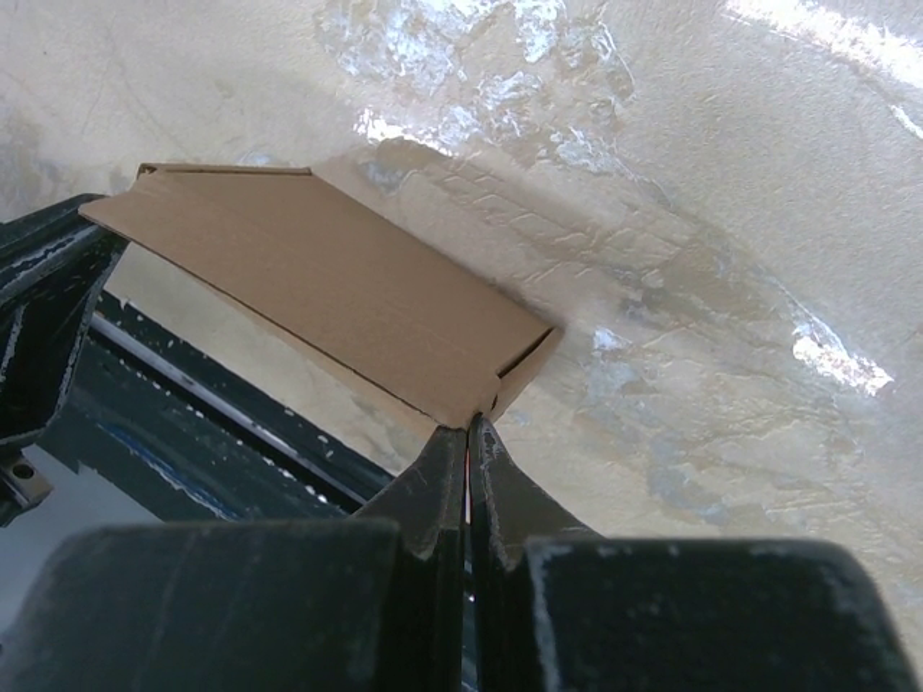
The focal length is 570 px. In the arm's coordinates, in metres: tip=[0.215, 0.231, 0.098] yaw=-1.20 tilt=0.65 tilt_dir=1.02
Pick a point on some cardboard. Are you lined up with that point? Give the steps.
Cardboard: at (405, 325)
Going straight down, the gripper lands at: (524, 365)
Gap right in the picture ≈ -0.026 m
Gap up in the picture ≈ 0.019 m
Picture right, in the arm's axes = (cos(yaw), sin(yaw)) = (cos(-1.20), sin(-1.20)) = (0.362, -0.932)
Picture up, in the arm's axes = (-sin(yaw), cos(yaw)) = (0.932, 0.362)
Move = gap right · picture right + gap up · picture up = -0.026 · (0.362, -0.932) + 0.019 · (0.932, 0.362) = (0.008, 0.031) m
Target = tip + move = (0.215, 0.231) + (0.008, 0.031) = (0.223, 0.262) m
Distance to move = √(0.008² + 0.031²) = 0.032 m
Lined up (within 0.02 m)? 0.032 ≥ 0.02, so no
